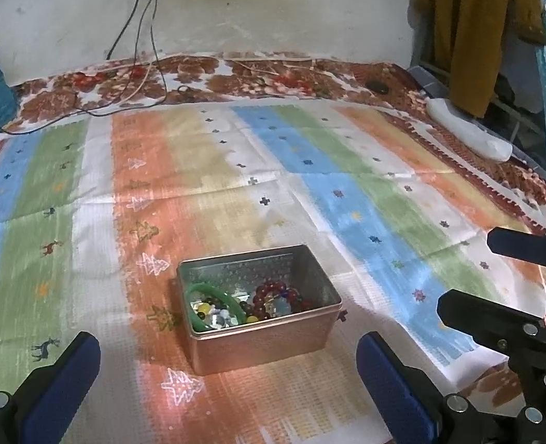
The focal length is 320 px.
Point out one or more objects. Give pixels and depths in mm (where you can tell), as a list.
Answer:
- small tin box (259,308): 336 mm
- brown floral cover (201,77): 964 mm
- mustard-brown garment (475,4)
- translucent green bangle (217,303)

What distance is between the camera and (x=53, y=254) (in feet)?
1.143

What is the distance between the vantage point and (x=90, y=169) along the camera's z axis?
1.701 ft

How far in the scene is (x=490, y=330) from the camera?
0.361 ft

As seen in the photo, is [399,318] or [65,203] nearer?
[399,318]

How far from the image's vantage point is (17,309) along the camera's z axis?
0.270m

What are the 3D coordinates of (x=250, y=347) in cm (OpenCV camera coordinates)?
(-1.8, 11.1, 26.6)

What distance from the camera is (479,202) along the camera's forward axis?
0.662 metres

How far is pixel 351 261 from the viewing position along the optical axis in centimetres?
42.5

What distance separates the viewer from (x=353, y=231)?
19.19 inches

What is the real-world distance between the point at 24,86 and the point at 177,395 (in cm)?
111.5

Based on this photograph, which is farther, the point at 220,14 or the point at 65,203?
the point at 220,14

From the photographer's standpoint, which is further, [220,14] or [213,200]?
[220,14]

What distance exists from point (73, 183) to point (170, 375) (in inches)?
15.67

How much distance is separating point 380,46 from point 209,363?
58.67 inches

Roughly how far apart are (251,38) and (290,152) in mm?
710

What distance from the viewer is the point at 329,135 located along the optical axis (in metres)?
0.779

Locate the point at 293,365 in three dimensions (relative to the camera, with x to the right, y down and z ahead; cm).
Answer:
(2.4, 14.1, 29.3)
